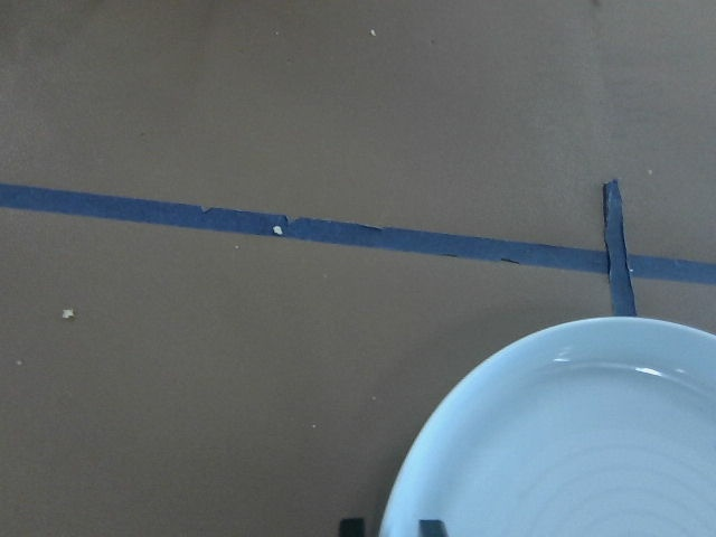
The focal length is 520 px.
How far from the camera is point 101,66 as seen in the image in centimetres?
21.8

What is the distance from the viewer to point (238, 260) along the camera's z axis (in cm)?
19.5

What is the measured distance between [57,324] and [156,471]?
0.061 metres

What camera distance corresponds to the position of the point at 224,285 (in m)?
0.191

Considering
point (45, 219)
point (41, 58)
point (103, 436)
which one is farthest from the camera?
point (41, 58)

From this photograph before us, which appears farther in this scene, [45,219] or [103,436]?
[45,219]

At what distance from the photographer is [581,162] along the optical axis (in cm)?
23.1

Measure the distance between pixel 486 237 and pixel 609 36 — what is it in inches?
5.46

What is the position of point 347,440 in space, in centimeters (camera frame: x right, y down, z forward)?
(-0.4, 5.7, 17.6)

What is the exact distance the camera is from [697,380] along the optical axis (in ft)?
0.606

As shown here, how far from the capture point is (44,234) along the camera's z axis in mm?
189

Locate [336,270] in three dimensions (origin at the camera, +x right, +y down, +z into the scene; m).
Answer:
(-0.009, -0.001, 0.198)

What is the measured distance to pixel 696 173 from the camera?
0.237 metres

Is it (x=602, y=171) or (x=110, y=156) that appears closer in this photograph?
(x=110, y=156)

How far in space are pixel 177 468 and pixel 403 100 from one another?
17.2cm

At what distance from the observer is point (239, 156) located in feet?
0.692

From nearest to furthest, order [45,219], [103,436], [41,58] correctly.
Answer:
[103,436]
[45,219]
[41,58]

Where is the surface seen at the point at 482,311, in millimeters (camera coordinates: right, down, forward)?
(48, 15, 199)

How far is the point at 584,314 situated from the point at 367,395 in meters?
0.092

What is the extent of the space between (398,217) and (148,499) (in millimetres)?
133

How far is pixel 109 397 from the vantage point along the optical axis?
17.2cm

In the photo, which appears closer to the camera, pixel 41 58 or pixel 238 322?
pixel 238 322

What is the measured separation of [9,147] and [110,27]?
69 millimetres
